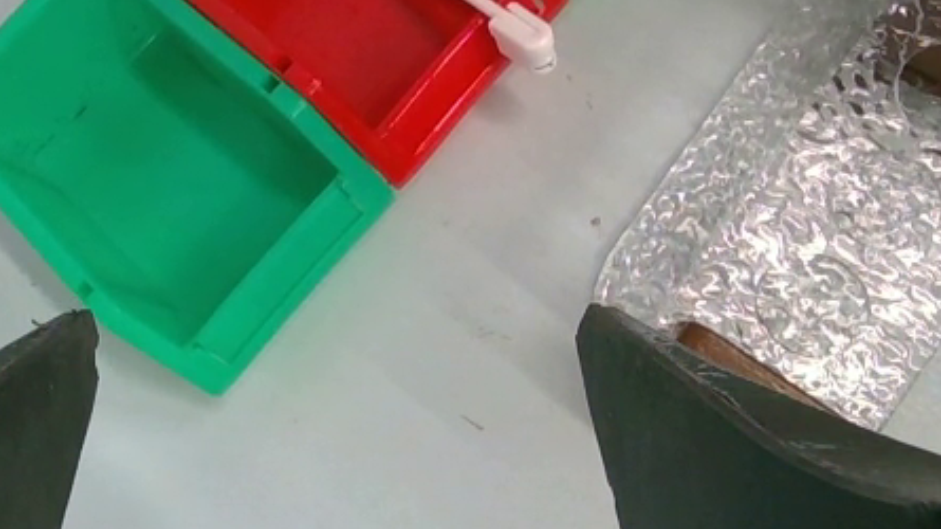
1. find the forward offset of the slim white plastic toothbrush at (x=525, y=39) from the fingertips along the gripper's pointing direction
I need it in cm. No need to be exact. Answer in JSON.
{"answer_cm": 19}
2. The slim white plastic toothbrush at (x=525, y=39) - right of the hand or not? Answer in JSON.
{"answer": true}
